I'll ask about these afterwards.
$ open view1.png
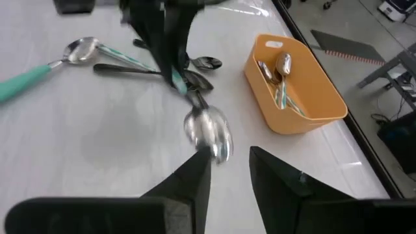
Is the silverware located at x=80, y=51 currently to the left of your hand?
yes
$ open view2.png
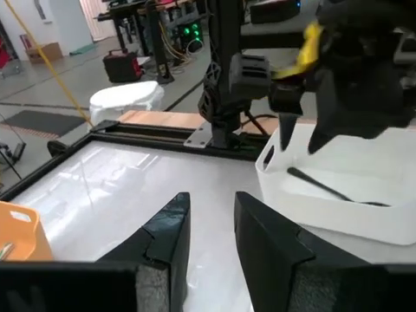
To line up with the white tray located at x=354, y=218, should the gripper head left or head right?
right
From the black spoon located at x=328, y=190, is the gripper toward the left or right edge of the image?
left
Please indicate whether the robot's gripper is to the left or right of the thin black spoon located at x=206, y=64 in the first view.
right
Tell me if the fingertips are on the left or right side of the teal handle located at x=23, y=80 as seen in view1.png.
right
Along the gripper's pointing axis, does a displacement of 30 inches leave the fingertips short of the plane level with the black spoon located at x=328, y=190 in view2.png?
no
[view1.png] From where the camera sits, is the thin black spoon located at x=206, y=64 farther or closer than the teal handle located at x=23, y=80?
farther
